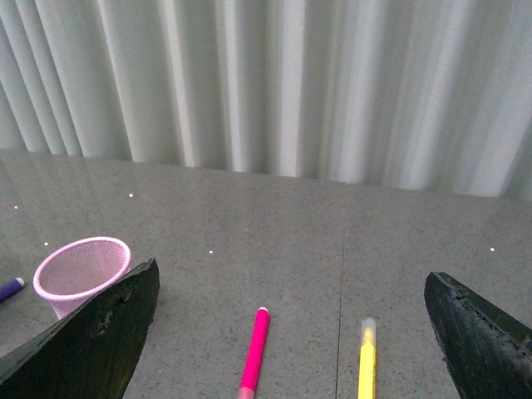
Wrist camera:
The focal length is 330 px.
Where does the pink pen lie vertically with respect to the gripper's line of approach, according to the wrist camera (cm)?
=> down by 23.0
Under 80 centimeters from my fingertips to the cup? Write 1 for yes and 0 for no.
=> 1
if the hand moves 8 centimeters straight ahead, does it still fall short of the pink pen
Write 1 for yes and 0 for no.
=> 1
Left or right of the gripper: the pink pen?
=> left
